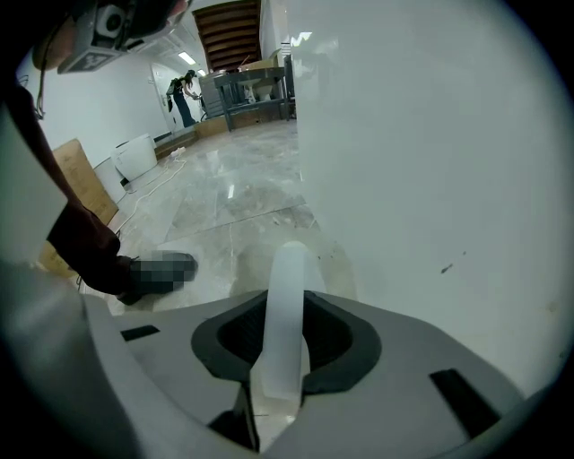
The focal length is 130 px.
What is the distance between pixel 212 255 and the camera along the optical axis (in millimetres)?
287

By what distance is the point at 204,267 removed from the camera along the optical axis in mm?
265

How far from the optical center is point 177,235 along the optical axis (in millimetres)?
345

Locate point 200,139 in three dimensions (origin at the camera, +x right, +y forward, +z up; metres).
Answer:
(-1.565, 1.948, 1.517)

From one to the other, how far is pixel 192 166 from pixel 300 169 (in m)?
0.808

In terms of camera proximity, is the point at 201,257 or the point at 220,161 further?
the point at 220,161

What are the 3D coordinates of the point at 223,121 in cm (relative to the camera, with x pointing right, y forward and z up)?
(-114.7, 195.7, 184.3)

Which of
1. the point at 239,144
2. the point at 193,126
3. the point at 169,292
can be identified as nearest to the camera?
the point at 169,292

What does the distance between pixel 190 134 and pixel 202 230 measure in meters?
2.601

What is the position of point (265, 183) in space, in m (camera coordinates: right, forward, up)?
(-0.083, 0.482, 0.149)

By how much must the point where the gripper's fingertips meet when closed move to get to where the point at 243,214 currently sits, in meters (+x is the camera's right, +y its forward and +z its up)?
(-0.119, 0.268, 0.079)

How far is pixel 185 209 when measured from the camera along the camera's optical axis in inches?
17.22

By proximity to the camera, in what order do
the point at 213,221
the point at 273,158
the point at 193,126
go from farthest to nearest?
the point at 193,126
the point at 273,158
the point at 213,221

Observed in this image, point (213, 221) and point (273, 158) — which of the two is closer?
point (213, 221)

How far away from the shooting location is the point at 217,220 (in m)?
0.371

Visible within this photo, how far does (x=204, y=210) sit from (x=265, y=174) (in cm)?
27.7

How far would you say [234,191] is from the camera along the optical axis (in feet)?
1.543

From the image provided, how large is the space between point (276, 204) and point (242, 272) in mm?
213

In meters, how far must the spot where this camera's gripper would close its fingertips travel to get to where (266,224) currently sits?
0.240

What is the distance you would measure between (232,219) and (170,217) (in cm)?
28.8

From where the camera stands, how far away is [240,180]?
20.60 inches

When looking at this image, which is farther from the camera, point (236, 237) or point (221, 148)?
point (221, 148)

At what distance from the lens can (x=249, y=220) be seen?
1.168 ft

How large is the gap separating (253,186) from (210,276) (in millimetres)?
335

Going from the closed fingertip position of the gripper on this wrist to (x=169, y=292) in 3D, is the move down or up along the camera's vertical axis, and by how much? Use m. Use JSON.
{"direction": "down", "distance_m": 0.099}

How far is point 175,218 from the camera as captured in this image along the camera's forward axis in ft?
1.336
